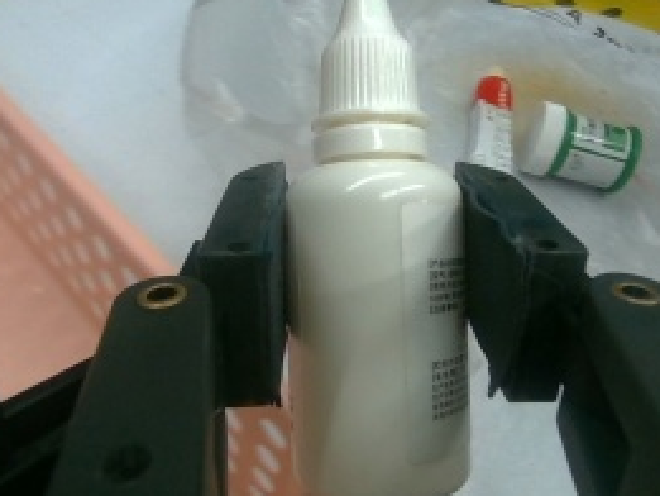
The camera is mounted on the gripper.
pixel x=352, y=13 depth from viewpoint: 3.4 inches
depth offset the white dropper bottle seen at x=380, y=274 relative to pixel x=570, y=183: -9.3 inches
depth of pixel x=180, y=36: 13.8 inches
